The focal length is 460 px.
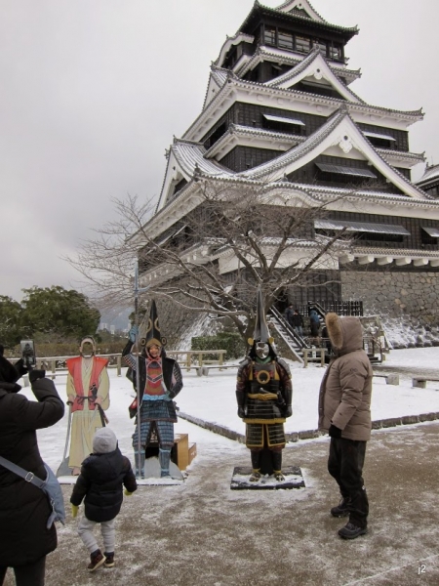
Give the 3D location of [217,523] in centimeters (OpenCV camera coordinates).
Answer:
(-2, 192, 380)

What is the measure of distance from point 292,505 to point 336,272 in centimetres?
1572

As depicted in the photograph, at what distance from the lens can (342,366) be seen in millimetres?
3777

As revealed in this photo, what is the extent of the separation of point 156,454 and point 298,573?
2.50 meters

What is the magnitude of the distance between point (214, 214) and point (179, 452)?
962 centimetres

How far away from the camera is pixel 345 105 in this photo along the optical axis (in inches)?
831

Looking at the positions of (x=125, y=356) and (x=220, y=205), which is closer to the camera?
(x=125, y=356)

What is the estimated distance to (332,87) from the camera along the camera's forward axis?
25.2 m

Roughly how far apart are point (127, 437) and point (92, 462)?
3.99 m

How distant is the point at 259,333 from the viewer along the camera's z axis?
5117 millimetres

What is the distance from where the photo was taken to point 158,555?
3.30 m

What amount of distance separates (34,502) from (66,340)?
21.8 meters

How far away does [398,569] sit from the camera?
2.99 meters

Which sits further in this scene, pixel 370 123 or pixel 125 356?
pixel 370 123

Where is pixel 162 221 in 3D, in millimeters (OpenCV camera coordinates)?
(-2754, -3460, 22031)

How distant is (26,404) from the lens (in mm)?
2273

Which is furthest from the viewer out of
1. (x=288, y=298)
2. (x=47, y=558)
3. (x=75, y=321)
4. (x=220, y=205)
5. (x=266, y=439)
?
(x=75, y=321)

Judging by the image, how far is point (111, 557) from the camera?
317 centimetres

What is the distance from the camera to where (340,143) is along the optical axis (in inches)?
840

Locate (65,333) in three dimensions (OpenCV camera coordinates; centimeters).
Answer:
(-780, 206, 2319)

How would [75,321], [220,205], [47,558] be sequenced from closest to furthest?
[47,558] → [220,205] → [75,321]

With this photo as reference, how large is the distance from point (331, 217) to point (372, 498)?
17.1m

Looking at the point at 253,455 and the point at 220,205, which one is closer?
the point at 253,455
